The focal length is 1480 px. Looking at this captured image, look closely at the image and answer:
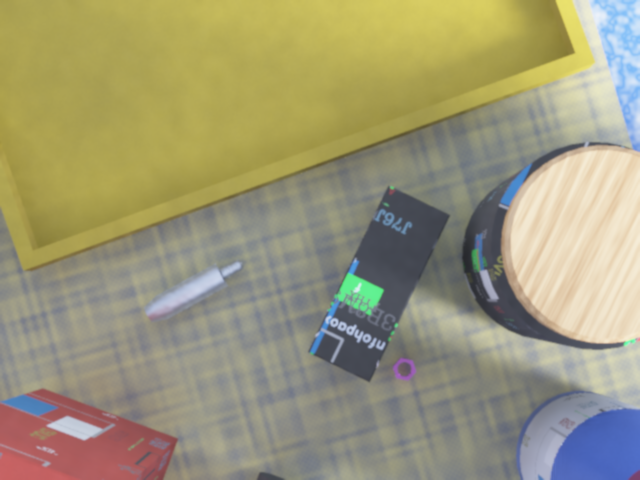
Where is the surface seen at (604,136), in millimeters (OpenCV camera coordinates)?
(135, -49, 704)

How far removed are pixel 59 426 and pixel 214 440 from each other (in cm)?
11.3

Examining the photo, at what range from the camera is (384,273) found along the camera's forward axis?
2.054ft

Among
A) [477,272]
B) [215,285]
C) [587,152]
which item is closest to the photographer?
[587,152]

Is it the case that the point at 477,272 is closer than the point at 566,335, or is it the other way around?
the point at 566,335

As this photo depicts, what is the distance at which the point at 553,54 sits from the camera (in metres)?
0.70

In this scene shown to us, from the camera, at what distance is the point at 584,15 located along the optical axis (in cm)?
70.6

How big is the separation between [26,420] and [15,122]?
0.17 meters

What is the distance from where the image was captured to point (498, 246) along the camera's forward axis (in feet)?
1.86

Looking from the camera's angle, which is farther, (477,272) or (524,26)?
(524,26)

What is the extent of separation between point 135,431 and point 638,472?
0.798ft

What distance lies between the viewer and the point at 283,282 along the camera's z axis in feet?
2.31

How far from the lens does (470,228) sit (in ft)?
2.20

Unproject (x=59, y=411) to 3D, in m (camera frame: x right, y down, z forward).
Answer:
(-0.113, 0.075, 0.645)

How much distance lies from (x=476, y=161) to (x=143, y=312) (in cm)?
17.3

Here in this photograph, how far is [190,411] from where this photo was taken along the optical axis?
27.58 inches

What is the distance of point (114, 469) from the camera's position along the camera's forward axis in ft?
1.80
